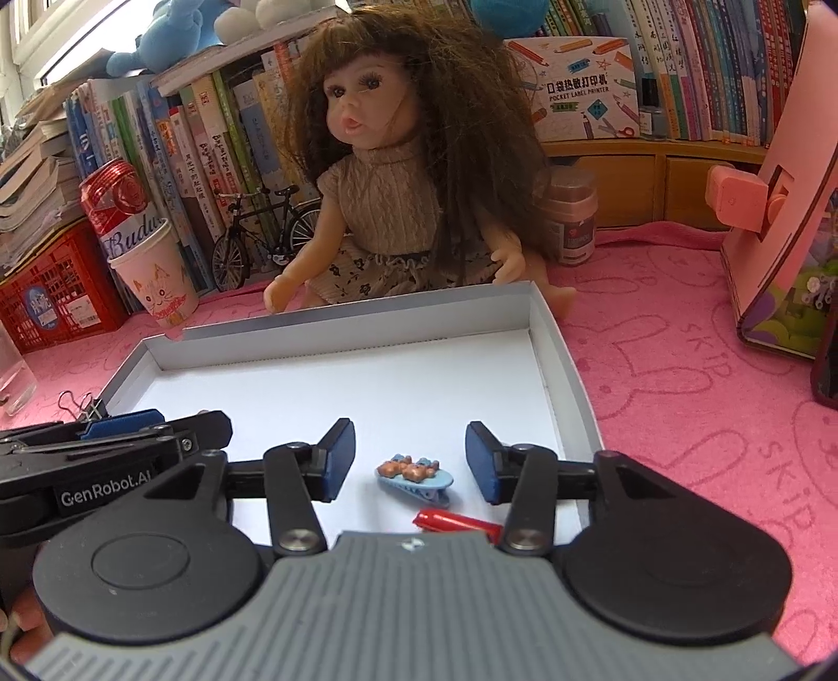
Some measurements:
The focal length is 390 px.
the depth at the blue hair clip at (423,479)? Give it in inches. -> About 6.1 inches
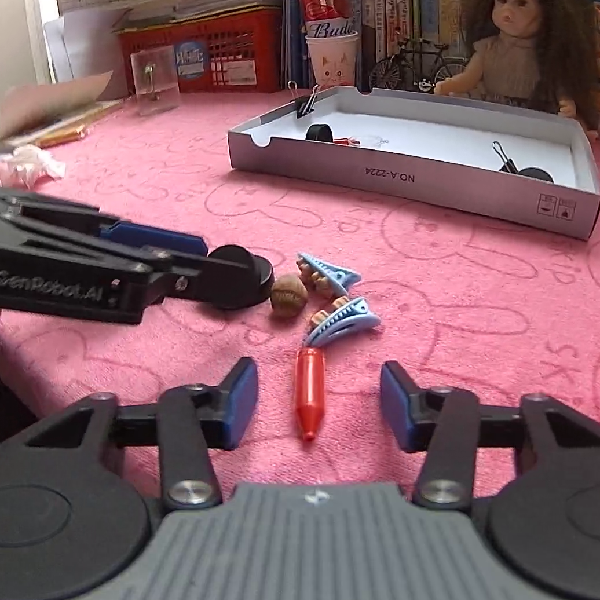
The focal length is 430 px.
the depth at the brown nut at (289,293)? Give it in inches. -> About 8.1 inches
